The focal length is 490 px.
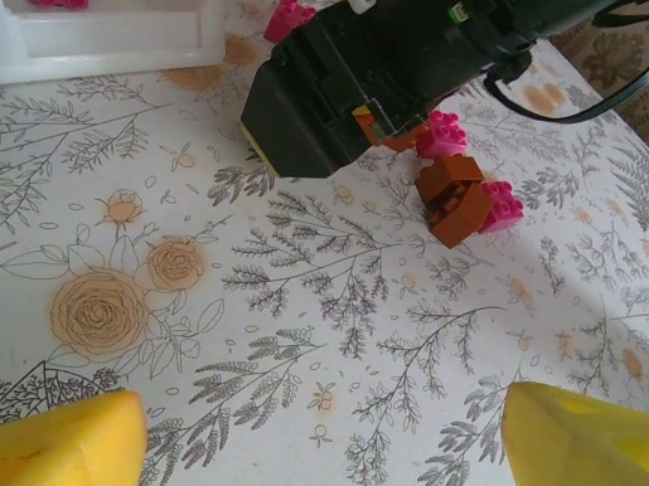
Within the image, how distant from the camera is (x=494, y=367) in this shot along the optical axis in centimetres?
29.9

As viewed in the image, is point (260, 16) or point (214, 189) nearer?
point (214, 189)

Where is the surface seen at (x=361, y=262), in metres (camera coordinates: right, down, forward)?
(0.021, 0.011, 0.292)

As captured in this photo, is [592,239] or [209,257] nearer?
[209,257]

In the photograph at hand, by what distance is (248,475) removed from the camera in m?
0.208

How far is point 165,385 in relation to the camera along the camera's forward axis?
21.0 centimetres

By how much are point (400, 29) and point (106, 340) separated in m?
0.181

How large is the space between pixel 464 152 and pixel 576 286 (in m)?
0.134

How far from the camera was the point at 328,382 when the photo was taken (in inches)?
9.66

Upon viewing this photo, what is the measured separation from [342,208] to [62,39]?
0.570ft

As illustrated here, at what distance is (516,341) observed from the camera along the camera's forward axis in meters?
0.318

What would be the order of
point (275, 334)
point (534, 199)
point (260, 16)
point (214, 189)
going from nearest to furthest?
point (275, 334) → point (214, 189) → point (260, 16) → point (534, 199)

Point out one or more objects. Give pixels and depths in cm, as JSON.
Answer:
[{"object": "orange-brown brick", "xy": [451, 197], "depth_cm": 33.1}]

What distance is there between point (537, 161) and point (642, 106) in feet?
0.915

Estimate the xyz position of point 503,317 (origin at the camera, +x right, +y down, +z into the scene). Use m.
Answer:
(0.117, 0.049, 0.323)

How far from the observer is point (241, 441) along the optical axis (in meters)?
0.213

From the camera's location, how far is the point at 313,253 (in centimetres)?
28.0

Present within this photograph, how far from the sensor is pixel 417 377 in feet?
0.888
